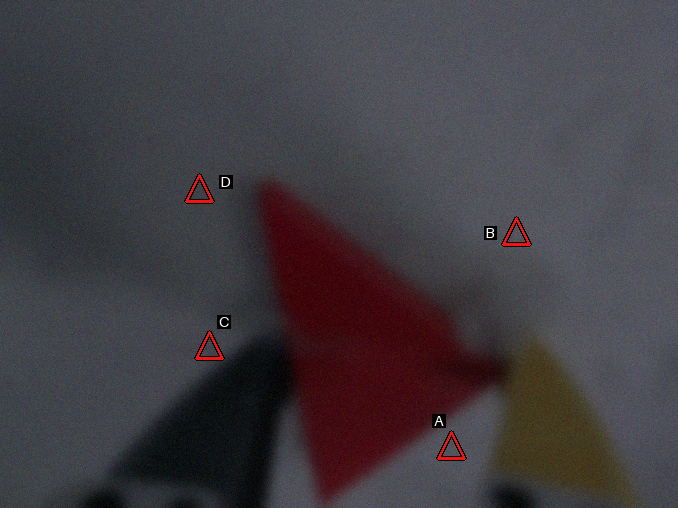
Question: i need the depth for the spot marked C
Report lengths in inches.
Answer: 5.0 inches

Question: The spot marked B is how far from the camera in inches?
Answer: 4.3 inches

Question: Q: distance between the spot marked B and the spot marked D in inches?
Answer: 2.8 inches

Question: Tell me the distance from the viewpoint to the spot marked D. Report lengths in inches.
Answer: 4.2 inches

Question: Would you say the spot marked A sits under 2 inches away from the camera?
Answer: No

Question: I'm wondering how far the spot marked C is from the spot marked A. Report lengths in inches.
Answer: 3.0 inches

